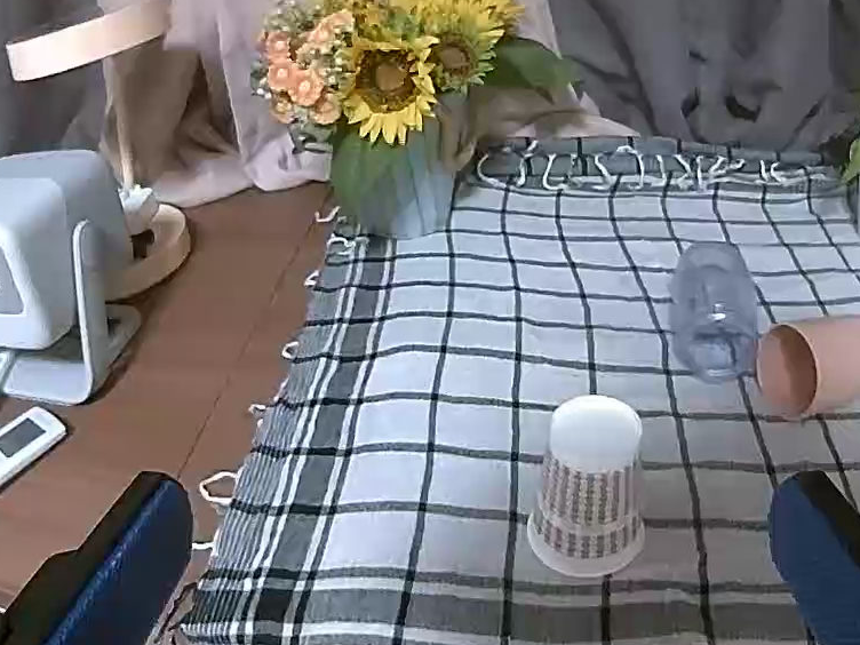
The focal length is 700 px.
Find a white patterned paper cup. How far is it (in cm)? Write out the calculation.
Position in the image: (589, 488)
Edge pixels: (538, 487), (638, 487)
Size in pixels = 638 - 538 = 100 px
True size ≈ 5.6 cm
Distance from the camera = focal length × true size / size in pixels = 700 × 5.6 / 100 = 39.2 cm
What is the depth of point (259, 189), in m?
0.877
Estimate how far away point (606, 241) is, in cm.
72.4
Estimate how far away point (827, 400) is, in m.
0.460
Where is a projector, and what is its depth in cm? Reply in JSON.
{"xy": [15, 269], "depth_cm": 43.9}
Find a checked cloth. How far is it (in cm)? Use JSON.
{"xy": [444, 395], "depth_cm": 53.2}
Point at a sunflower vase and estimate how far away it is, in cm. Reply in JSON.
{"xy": [404, 120], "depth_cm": 58.7}
